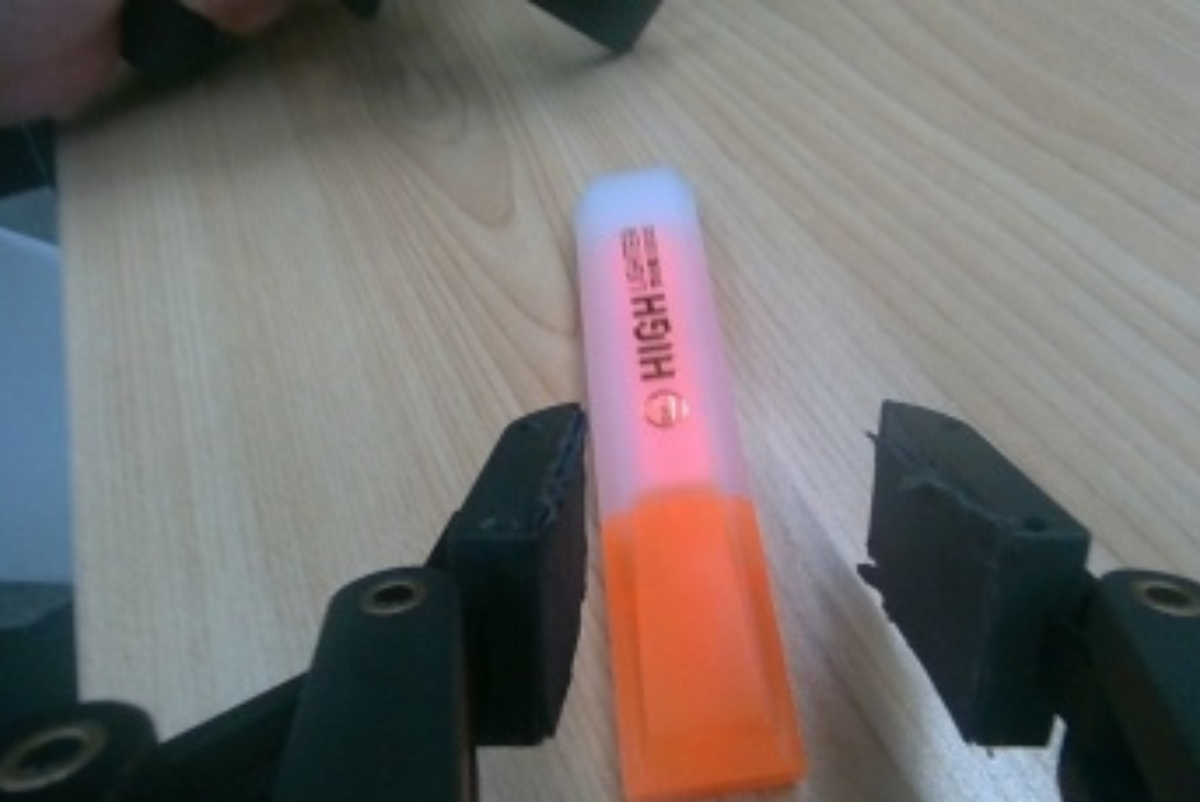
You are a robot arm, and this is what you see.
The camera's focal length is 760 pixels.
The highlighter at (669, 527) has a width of 23mm.
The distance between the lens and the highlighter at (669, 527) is 113mm.
